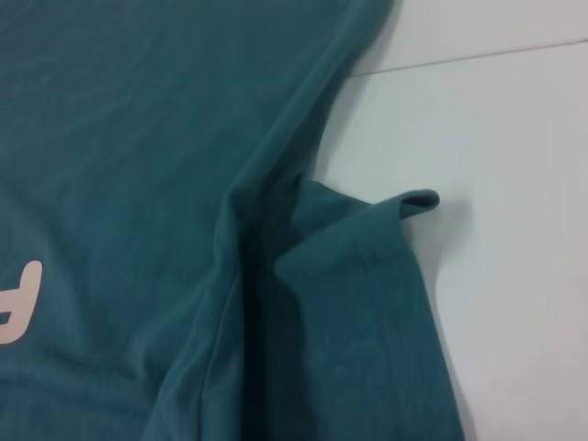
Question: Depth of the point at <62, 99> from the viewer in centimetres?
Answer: 37.1 cm

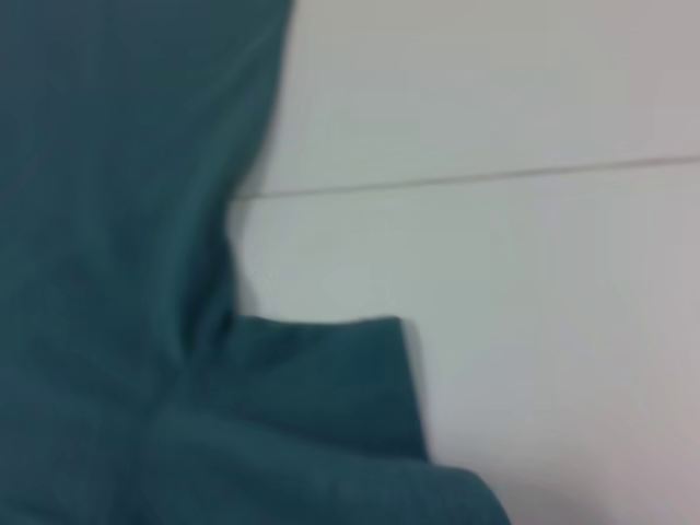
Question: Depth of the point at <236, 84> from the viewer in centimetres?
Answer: 41.2 cm

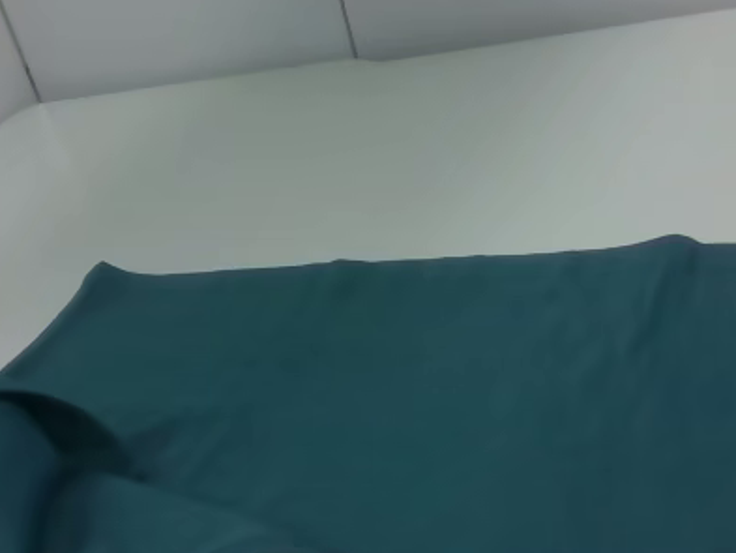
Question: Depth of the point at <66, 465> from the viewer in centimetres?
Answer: 50.6 cm

